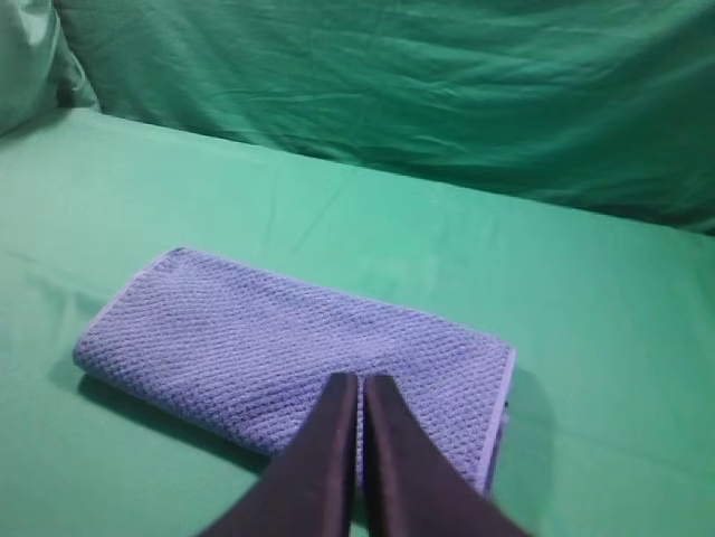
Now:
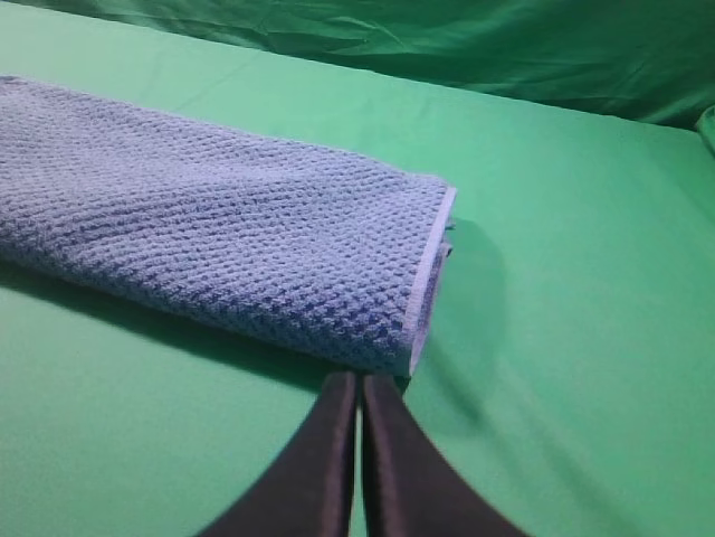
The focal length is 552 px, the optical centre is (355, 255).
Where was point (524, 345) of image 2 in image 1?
[564, 502]
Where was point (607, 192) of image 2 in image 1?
[650, 331]
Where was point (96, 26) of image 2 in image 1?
[219, 148]
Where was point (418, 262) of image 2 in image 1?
[482, 447]
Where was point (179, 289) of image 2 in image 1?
hidden
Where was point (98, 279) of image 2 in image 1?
[261, 450]
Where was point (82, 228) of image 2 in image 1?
[247, 408]
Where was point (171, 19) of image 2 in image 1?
[278, 135]
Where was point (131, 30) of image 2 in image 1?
[247, 151]
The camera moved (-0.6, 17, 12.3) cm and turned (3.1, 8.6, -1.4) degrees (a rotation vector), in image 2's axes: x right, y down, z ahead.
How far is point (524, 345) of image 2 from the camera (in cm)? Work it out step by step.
Match in image 1: (564, 502)
Lens distortion: small
Corrected for the turn = (564, 502) rotated by (-3.1, -8.6, 1.4) degrees = (472, 531)
Shift in y = 531 - 345 = 186 px
Pixels from centre = 531 - 255 = 276 px
Depth = (focal length · move down - pixels from centre · move ahead) / shift = (552 · 17 - 276 · 12.3) / 186 = (9384 - 3394.8) / 186 = 5989.2 / 186 = 32.2 cm
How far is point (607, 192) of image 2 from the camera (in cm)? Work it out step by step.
Match in image 1: (650, 331)
Lens distortion: small
Corrected for the turn = (650, 331) rotated by (-3.1, -8.6, 1.4) degrees = (551, 362)
Shift in y = 362 - 192 = 170 px
Pixels from centre = 362 - 255 = 107 px
Depth = (focal length · move down - pixels from centre · move ahead) / shift = (552 · 17 - 107 · 12.3) / 170 = (9384 - 1316.1) / 170 = 8067.9 / 170 = 47.5 cm
